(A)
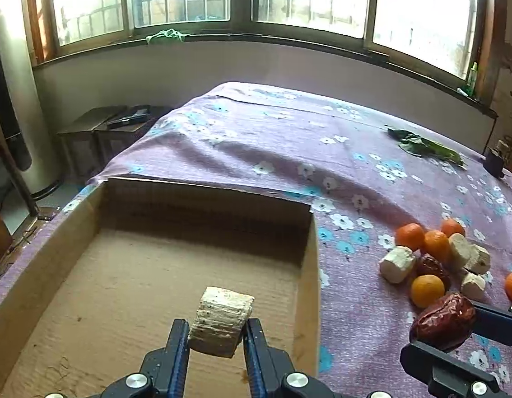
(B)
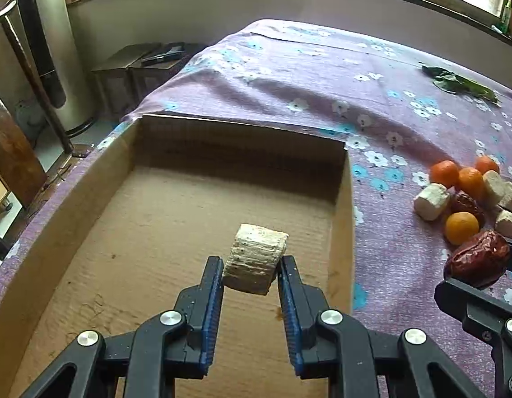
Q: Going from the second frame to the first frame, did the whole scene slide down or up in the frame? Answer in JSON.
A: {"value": "down"}
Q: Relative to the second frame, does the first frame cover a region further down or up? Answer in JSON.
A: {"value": "up"}
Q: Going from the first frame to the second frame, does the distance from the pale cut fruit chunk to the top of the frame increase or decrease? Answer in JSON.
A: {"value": "decrease"}
